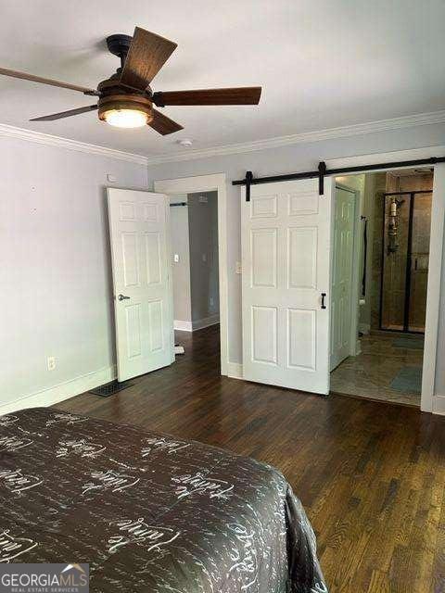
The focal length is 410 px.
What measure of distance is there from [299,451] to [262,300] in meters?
1.67

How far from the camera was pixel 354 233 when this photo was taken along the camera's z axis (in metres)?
5.02

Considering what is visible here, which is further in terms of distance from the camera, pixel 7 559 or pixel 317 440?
pixel 317 440

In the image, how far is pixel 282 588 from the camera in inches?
58.2

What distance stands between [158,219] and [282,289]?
1.70m

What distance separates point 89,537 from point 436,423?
305 centimetres

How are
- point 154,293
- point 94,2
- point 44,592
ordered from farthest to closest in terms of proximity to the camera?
point 154,293
point 94,2
point 44,592

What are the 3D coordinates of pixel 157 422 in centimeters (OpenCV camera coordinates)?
(-55, 106, 346)

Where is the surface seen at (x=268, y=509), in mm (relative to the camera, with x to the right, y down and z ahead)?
(157, 726, 1402)

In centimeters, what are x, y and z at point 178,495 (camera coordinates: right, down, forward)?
(-15, 66, 137)

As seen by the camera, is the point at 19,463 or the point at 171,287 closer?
the point at 19,463

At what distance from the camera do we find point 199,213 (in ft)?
22.5

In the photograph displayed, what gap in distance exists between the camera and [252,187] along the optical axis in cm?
410

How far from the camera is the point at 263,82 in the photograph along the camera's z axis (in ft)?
8.32

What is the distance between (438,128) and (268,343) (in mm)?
2415

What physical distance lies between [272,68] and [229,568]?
2391 millimetres

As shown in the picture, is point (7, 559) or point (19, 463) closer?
point (7, 559)

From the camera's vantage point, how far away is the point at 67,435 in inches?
71.6

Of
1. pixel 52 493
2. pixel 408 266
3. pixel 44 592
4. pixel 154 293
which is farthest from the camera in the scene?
pixel 408 266

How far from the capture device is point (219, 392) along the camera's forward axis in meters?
4.15

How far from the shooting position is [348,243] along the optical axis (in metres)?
4.86

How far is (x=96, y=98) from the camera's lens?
2.72m

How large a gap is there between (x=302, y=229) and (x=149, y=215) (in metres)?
1.76
